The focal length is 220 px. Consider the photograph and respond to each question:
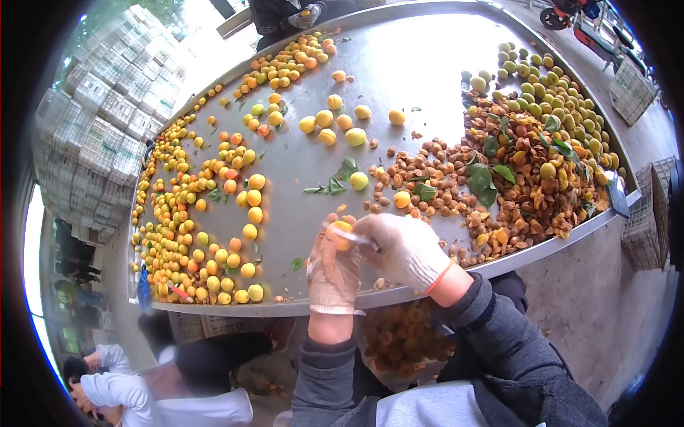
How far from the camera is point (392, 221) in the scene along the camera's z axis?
0.871 feet

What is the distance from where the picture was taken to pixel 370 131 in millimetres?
500

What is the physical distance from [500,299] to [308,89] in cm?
72.4

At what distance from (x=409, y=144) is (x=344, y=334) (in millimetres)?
407

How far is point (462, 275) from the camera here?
24.7 cm

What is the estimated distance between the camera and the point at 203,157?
0.705 metres

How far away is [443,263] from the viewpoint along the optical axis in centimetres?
25.6

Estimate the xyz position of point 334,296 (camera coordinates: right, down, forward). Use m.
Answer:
(-0.023, 0.102, 0.265)

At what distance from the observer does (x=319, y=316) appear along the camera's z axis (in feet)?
0.863

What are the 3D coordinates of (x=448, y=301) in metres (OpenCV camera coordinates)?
(0.121, 0.107, 0.242)

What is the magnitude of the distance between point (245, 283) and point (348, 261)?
31.7 cm

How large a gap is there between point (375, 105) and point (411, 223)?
1.280 feet

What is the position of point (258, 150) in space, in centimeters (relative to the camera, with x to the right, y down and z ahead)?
(-27.4, -19.1, 58.5)

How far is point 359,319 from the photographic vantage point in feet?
1.782

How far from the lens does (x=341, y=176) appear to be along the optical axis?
485 mm

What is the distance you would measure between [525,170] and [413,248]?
34.0cm

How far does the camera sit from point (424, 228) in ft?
0.913

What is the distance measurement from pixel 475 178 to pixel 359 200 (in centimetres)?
25.0
